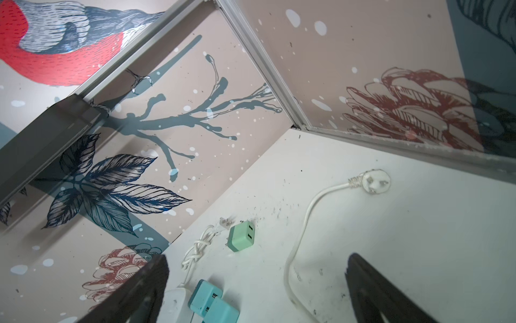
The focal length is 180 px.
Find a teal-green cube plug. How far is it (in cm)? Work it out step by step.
Pixel: (240, 240)
Endpoints: (228, 242), (255, 230)
Span in pixels = √((255 − 228)² + (242 − 230)²) = 30 px
Actual span ≈ 5.4 cm
Distance = focal length × actual span ÷ span in pixels = 180 × 5.4 ÷ 30 = 32.4 cm
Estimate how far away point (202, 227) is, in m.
0.510
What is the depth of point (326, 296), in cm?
20.6
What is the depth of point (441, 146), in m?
0.282
